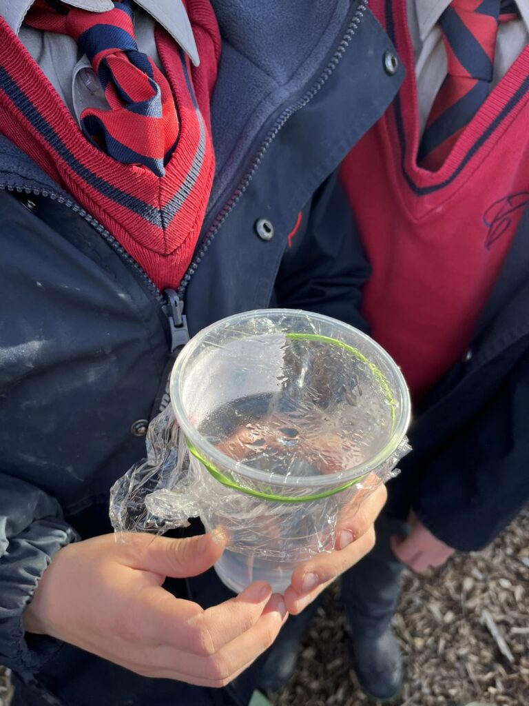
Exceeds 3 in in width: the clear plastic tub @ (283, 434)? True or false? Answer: true
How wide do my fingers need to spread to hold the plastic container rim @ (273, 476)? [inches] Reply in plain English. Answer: The plastic container rim @ (273, 476) is approximately 4.1 in in width.
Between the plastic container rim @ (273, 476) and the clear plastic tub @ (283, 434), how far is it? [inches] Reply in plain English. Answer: The direct distance between the clear plastic tub @ (283, 434) and the plastic container rim @ (273, 476) works out to 4.2 in.
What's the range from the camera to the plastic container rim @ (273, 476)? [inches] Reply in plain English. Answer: The camera depth at the plastic container rim @ (273, 476) is 14.4 in.
